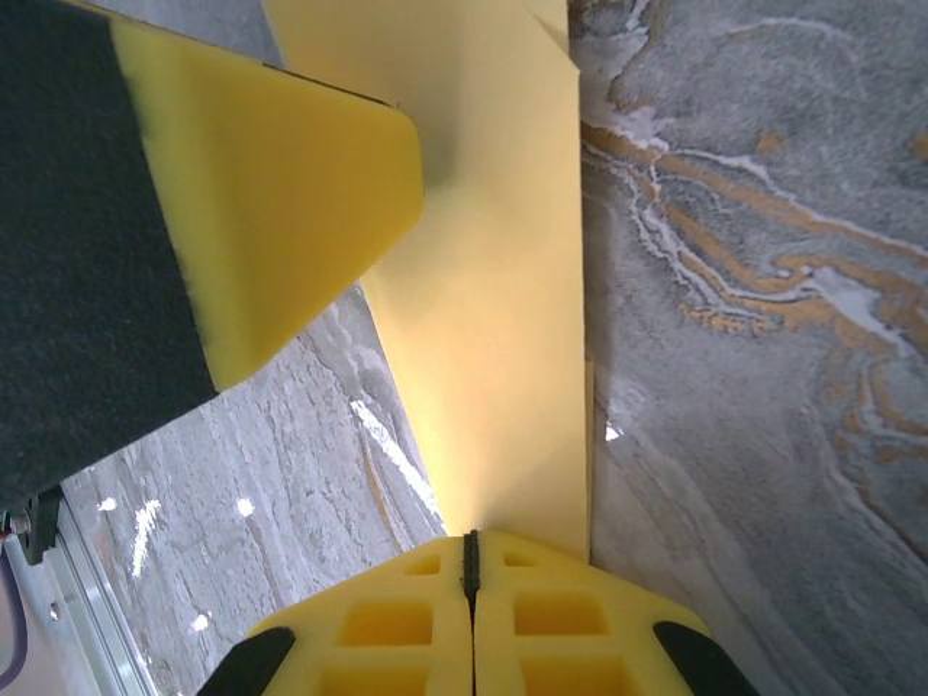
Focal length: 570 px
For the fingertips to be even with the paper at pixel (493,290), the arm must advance 0.4 in.
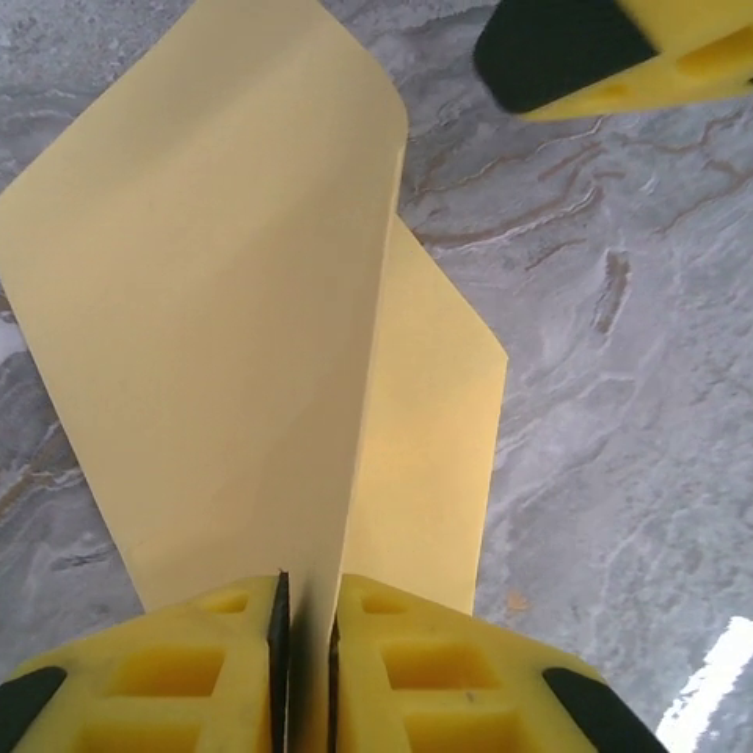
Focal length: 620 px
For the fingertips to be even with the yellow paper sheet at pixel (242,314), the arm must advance 2.6 in.
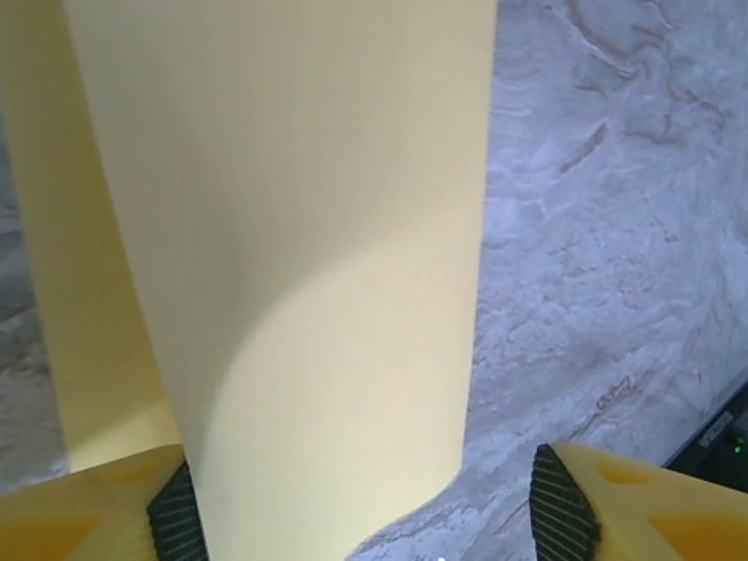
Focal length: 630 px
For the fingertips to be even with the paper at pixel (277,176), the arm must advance 1.4 in.
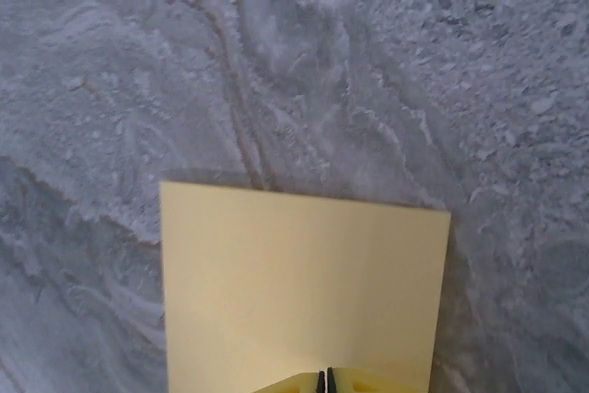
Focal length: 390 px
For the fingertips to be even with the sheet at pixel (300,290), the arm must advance 1.0 in.
